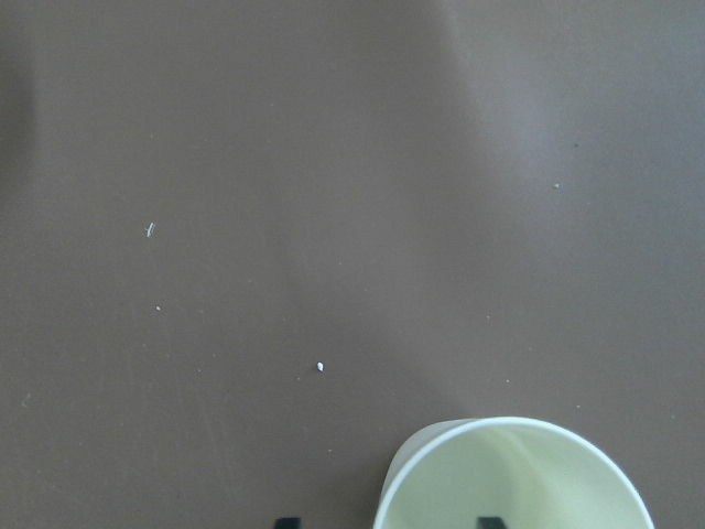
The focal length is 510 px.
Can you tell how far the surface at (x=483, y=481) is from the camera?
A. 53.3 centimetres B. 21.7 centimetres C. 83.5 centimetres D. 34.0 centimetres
B. 21.7 centimetres

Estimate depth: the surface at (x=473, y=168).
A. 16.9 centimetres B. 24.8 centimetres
B. 24.8 centimetres

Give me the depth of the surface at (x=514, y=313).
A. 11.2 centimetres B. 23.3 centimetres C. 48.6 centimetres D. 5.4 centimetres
B. 23.3 centimetres

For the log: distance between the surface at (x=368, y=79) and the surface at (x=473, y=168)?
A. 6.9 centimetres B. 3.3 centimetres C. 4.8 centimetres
A. 6.9 centimetres

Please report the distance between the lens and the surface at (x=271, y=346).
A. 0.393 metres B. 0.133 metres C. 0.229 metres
C. 0.229 metres

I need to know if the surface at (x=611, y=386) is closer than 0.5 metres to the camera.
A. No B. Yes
B. Yes

